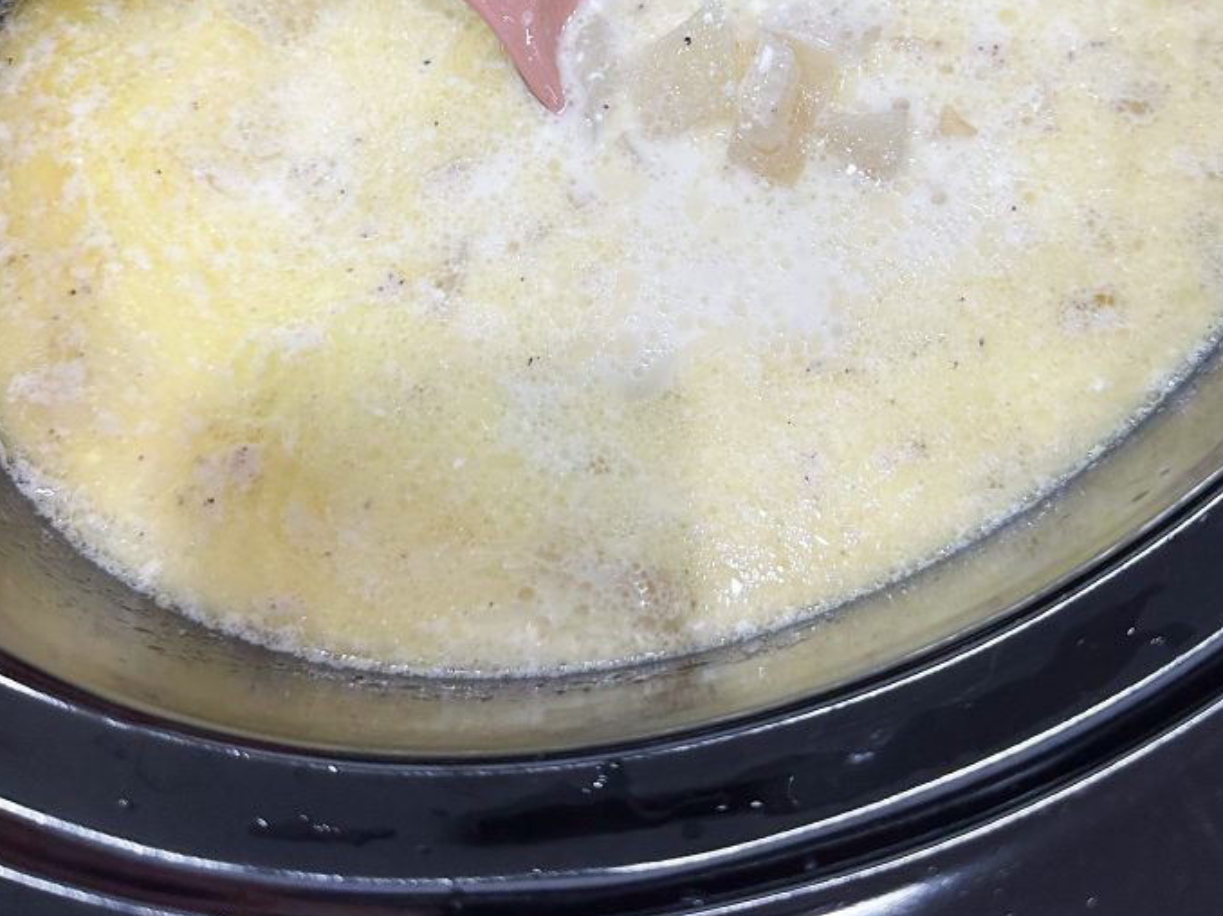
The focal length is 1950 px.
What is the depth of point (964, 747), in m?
0.265
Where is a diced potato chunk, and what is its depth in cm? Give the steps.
Position in the image: (780, 105)
Edges: (762, 177), (800, 38)
Size in the image = sqrt((800 - 762)^2 + (177 - 38)^2) = 144 px
Physical size ≈ 2.5 cm
Depth = focal length * physical size / size in the image = 1950 * 2.5 / 144 = 33.9 cm
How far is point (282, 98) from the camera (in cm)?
35.3
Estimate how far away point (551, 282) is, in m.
0.334
